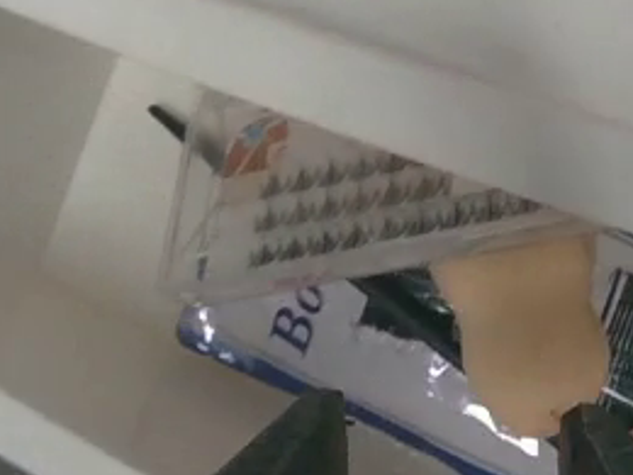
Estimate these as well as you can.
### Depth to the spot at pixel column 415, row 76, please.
18.2 centimetres

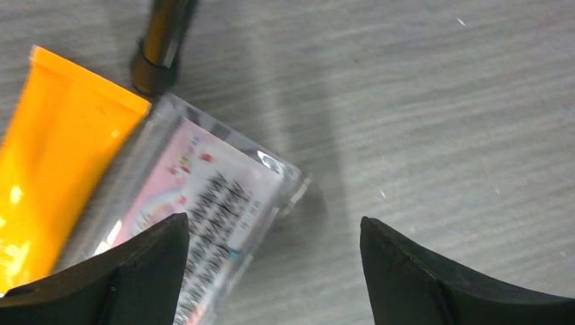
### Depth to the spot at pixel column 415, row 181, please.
18.0 centimetres

